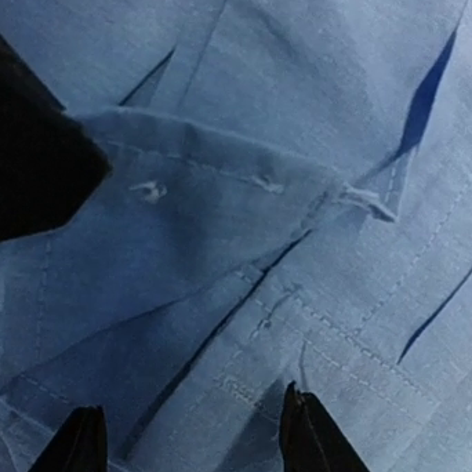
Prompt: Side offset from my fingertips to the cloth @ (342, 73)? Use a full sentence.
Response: The TCP must translate sideways to align with the cloth, by 36 mm right.

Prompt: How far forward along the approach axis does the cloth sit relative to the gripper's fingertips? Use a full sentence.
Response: To be level with the cloth, the gripper must still advance 39 mm.

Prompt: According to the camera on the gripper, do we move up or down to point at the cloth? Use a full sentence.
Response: Per the wrist feed, pointing the jaws at the cloth needs a move up.

